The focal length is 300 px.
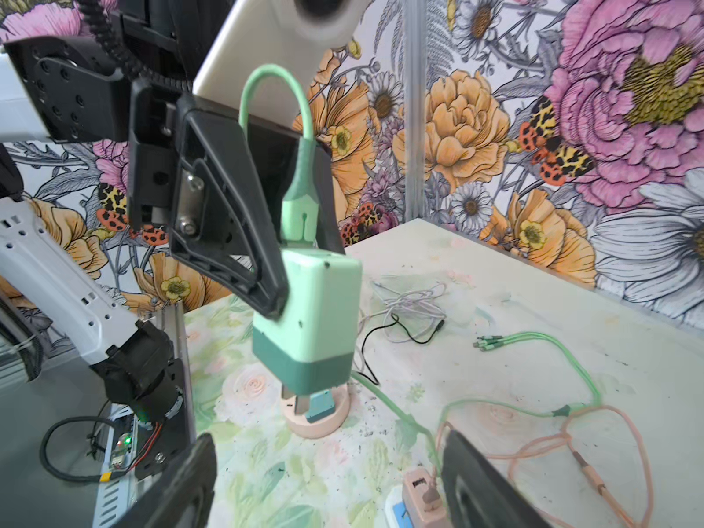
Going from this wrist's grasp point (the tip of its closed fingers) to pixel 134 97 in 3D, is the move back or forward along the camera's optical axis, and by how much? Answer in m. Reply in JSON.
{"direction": "forward", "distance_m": 0.024}

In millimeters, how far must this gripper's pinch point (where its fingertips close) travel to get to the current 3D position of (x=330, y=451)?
334

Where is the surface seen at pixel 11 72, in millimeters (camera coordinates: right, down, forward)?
(-217, -115, 178)

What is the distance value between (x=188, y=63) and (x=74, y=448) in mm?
548

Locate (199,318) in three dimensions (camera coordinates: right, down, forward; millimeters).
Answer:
(-346, 117, 636)

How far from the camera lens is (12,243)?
291mm

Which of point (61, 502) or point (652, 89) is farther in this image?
point (652, 89)

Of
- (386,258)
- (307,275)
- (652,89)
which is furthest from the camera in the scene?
(386,258)

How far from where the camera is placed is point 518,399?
1.354ft

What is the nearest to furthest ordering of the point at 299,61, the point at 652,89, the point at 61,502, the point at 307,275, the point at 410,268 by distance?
the point at 307,275 < the point at 299,61 < the point at 61,502 < the point at 652,89 < the point at 410,268

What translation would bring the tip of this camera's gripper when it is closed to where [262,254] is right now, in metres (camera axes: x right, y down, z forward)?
(-0.022, -0.058, 0.008)

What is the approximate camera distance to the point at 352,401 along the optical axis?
433 millimetres

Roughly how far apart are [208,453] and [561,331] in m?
0.575

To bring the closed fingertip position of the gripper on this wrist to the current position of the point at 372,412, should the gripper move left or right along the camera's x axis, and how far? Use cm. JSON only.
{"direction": "right", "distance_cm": 3.6}

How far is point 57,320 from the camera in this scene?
31.4 cm

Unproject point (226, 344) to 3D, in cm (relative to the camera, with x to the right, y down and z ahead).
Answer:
(-25.0, 15.0, 55.9)

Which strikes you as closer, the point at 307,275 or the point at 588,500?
the point at 307,275

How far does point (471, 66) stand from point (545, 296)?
19.16 inches

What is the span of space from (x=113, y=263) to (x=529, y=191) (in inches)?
35.61

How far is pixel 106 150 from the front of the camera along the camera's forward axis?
533 mm

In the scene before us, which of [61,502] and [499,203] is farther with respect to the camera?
[499,203]

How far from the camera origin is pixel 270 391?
0.459m

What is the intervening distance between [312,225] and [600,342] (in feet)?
1.812

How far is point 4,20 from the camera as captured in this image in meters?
0.424

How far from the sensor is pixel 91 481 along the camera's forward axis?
36.1 cm

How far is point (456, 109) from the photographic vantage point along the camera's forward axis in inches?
29.91

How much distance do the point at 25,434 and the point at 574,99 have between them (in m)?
1.069
